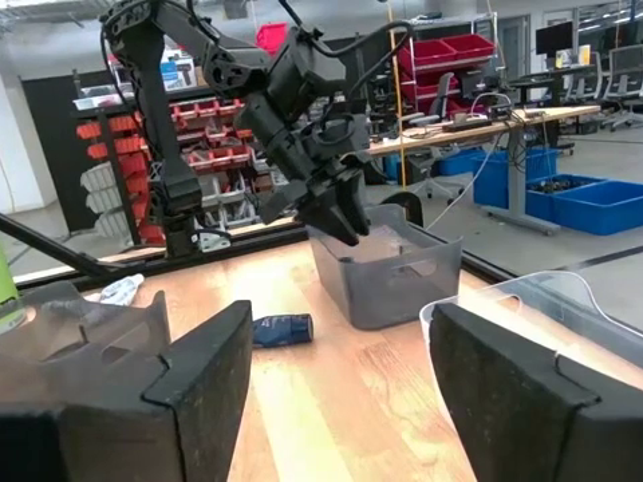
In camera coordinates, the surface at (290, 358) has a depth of 44.4 cm.
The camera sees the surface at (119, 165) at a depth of 239.2 cm.
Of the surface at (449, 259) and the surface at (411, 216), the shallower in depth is the surface at (449, 259).
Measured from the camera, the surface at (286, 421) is 35.7 cm away.
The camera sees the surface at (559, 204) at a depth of 279.7 cm.
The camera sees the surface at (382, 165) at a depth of 360.5 cm.
